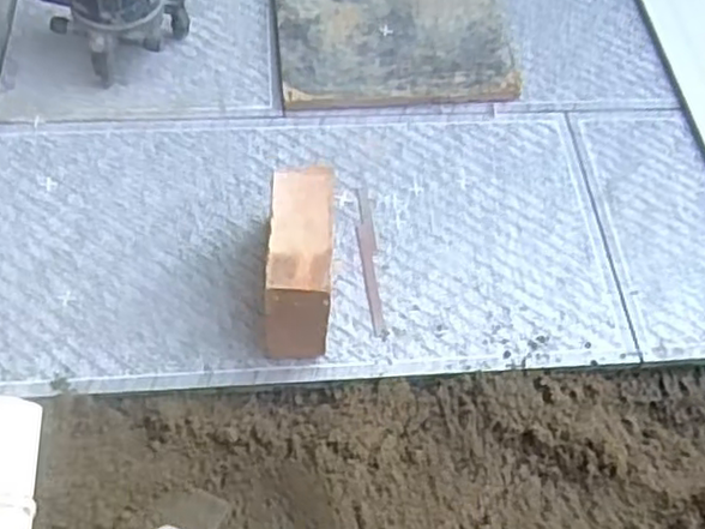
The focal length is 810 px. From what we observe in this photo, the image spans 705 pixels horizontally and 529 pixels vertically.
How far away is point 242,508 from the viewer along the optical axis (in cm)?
65.6

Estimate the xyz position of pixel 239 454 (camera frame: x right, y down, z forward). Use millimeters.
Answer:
(-93, 155, 663)

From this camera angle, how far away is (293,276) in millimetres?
599

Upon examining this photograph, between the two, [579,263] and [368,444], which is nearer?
[368,444]

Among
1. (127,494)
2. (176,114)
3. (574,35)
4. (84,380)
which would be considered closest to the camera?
(127,494)

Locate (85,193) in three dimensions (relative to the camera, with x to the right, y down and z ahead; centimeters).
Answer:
(-25.4, -6.7, 77.4)

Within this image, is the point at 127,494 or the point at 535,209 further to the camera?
the point at 535,209

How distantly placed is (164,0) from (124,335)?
1.177 feet

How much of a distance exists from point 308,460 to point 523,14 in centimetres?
58.9

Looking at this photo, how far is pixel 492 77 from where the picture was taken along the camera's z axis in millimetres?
863

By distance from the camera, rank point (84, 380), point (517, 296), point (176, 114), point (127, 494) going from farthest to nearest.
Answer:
point (176, 114) > point (517, 296) > point (84, 380) > point (127, 494)

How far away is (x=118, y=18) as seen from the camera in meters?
0.797

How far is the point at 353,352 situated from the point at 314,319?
0.077 meters

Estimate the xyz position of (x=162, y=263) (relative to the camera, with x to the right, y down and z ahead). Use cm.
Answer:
(-17.3, -0.1, 73.7)

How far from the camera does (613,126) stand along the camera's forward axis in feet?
2.823

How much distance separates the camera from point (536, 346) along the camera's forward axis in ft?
2.324

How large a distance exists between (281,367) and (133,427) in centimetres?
12.8

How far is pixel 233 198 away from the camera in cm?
77.9

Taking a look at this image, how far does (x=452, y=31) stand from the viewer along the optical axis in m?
0.895

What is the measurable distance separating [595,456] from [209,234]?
395 mm

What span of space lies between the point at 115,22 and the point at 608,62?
1.764ft

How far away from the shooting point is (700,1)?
0.954 meters

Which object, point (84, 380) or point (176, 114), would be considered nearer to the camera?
point (84, 380)
